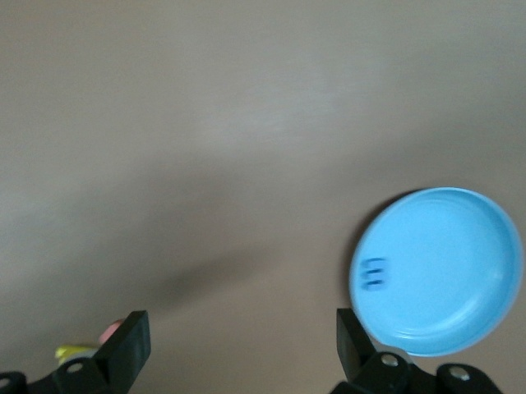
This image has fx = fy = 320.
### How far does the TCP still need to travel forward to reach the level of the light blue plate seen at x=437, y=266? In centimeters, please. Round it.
~20 centimeters

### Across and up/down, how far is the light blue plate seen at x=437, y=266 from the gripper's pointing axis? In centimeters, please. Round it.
Right 22 centimeters, down 4 centimeters

